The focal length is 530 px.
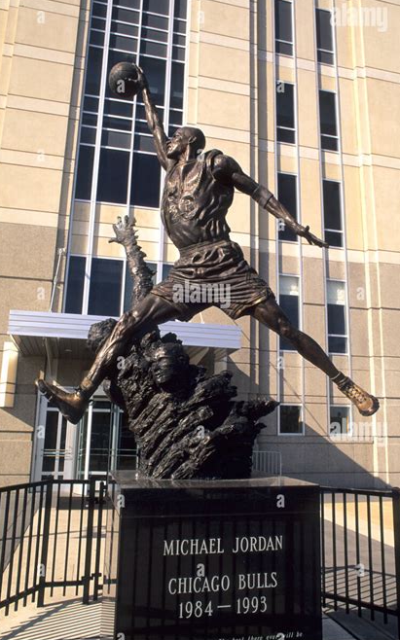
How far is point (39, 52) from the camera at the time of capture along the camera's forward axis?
16.7 metres

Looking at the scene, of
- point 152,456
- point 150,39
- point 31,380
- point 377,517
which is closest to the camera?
point 152,456

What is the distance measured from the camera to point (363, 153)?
19612mm

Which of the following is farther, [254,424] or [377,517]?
[377,517]

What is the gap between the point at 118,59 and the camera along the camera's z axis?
703 inches

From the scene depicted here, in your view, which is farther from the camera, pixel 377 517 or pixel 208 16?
pixel 208 16

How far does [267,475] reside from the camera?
4696 millimetres

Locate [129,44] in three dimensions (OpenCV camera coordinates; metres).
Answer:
(-2.40, -9.46, 18.08)

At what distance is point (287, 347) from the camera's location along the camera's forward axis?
1726cm

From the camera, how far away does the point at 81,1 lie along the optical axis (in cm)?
1762

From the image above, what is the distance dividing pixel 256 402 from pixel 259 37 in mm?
18731

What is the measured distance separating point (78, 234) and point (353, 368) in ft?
32.9

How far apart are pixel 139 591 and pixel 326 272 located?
16.0 m

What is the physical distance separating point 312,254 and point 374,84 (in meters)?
7.36

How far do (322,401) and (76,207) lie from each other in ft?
32.9

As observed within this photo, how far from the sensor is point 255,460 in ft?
53.9

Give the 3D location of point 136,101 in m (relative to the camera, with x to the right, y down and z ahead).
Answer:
(-2.14, -7.39, 17.85)

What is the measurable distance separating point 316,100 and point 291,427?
1193 centimetres

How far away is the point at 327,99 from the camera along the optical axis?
1991cm

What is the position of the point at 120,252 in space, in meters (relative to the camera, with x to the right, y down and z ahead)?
(-2.49, -2.12, 16.50)

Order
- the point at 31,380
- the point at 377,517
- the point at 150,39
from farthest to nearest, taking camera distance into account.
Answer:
the point at 150,39
the point at 31,380
the point at 377,517

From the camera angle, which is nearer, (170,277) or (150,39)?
(170,277)

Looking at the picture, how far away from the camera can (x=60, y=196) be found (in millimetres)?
16099
